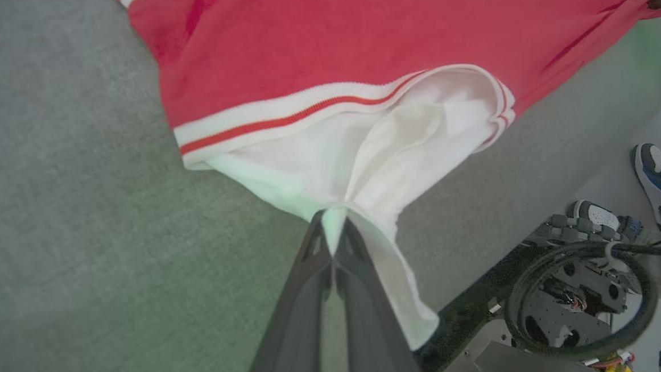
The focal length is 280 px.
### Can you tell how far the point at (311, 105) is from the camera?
5.3 inches

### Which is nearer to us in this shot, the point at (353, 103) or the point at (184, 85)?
The point at (184, 85)

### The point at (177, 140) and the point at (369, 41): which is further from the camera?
The point at (369, 41)

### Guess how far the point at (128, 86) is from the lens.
4.6 inches

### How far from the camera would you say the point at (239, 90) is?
5.0 inches

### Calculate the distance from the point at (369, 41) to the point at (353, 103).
1.5 inches

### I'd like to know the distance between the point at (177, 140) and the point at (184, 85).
1.0 inches

